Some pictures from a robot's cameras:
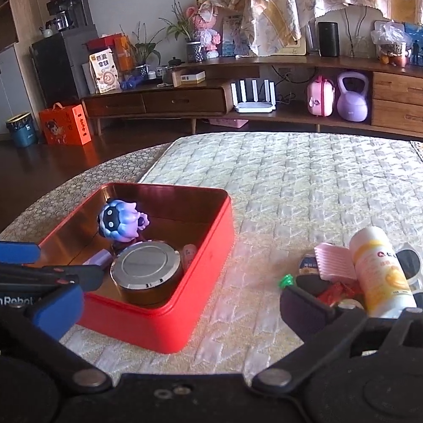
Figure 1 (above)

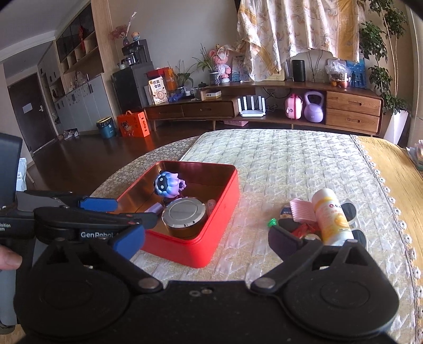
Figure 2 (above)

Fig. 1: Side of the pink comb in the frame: right.
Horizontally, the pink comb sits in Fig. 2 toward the right.
